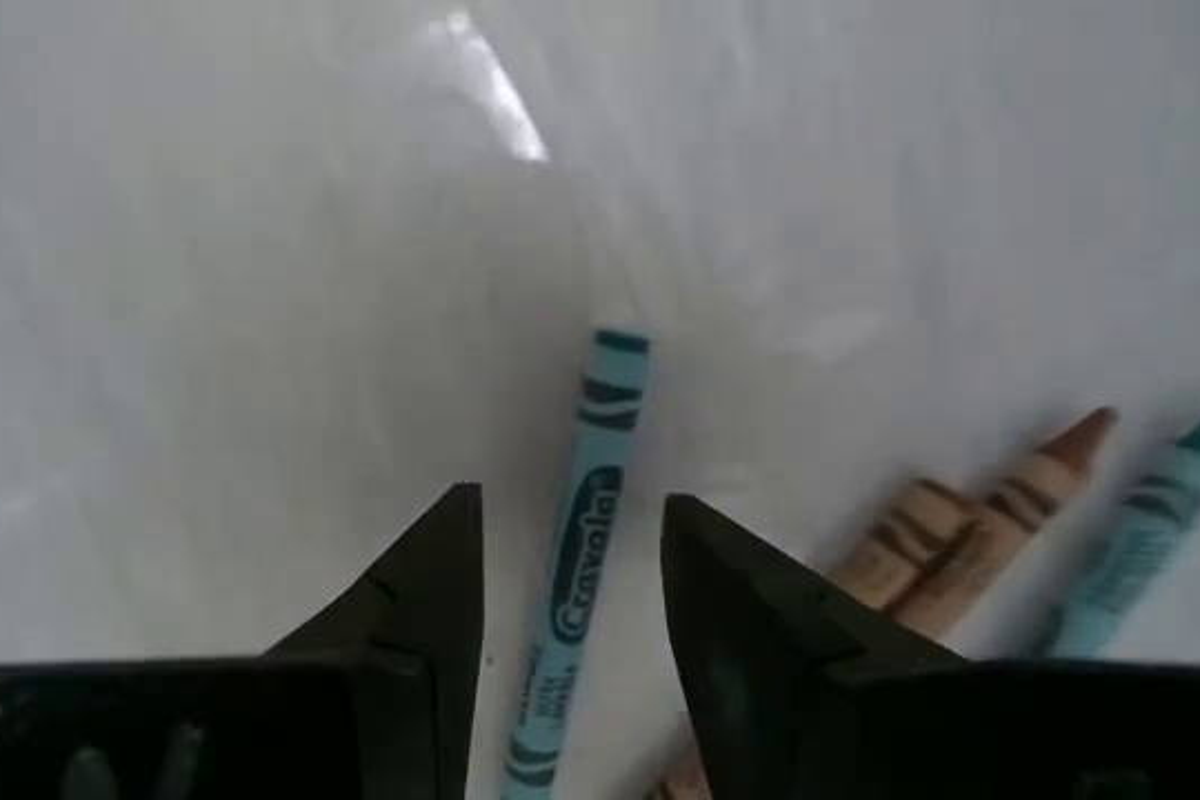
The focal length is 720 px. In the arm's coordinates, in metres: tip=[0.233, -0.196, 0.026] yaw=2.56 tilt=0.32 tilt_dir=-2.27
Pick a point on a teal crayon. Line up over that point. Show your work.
Teal crayon: pixel (583, 534)
Spot straight below the gripper: (577, 520)
Error right in the image ≈ 0.001 m
Error up in the image ≈ -0.002 m
Image right, in the arm's axes = (cos(yaw), sin(yaw)) = (cos(2.56), sin(2.56)) = (-0.836, 0.549)
Image up, in the arm's axes = (-sin(yaw), cos(yaw)) = (-0.549, -0.836)
Move = error right × image right + error up × image up = 0.001 × (-0.836, 0.549) + (-0.002) × (-0.549, -0.836) = (0.000, 0.002) m
New position = tip + move = (0.233, -0.196) + (0.000, 0.002) = (0.233, -0.194) m
Distance to move = √(0.000² + 0.002²) = 0.002 m
Lined up to begin with (within 0.02 m)? 0.002 < 0.02, so yes
